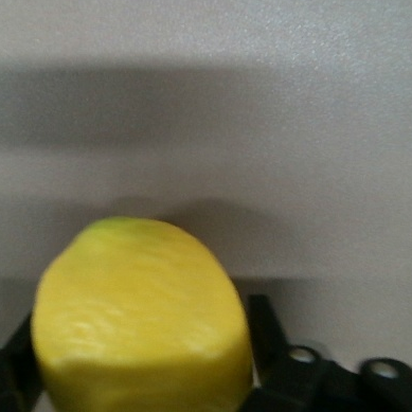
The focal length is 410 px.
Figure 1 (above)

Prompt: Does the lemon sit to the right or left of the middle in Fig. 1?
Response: Left

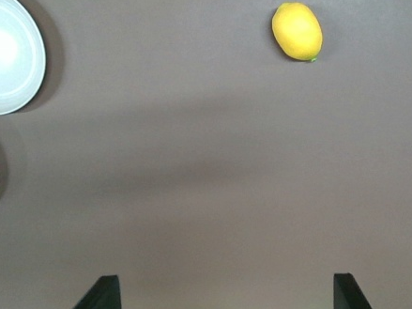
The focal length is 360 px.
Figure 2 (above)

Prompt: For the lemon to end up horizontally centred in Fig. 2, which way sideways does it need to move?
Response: Left

